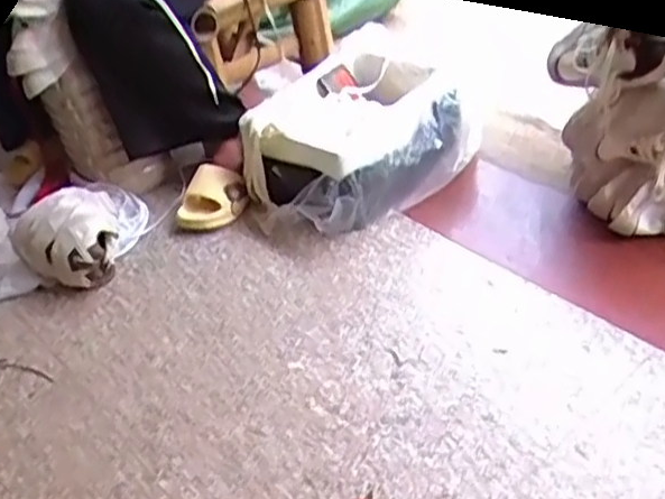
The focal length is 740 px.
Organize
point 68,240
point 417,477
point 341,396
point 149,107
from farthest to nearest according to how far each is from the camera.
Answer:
1. point 149,107
2. point 68,240
3. point 341,396
4. point 417,477

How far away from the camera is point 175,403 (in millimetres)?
1076

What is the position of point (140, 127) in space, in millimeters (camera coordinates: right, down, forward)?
(-360, -229, 1403)

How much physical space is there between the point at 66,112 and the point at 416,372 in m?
0.791

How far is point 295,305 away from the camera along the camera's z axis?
118.7 cm

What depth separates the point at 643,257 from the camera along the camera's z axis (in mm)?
1220

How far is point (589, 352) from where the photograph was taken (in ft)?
3.469

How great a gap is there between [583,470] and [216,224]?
0.774 meters

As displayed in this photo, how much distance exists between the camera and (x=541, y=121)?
57.07 inches

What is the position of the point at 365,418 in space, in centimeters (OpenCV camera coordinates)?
(4.4, 23.0, 100.8)

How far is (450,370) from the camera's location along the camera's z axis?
105.0cm

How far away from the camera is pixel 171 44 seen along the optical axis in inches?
50.69

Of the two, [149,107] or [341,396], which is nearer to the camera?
[341,396]

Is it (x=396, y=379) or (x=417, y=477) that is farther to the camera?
(x=396, y=379)

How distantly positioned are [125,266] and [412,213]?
53.8cm

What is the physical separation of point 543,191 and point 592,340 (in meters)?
0.315

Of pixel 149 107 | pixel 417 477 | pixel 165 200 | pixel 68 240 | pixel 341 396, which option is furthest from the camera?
pixel 165 200

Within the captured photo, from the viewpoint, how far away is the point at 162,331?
3.945ft

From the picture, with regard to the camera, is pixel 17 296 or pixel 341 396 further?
pixel 17 296

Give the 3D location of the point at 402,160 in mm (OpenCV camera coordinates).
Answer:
(119, -152, 1276)

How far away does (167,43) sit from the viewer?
1.286m

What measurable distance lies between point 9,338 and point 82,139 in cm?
38.9

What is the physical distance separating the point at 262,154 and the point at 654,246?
2.237ft
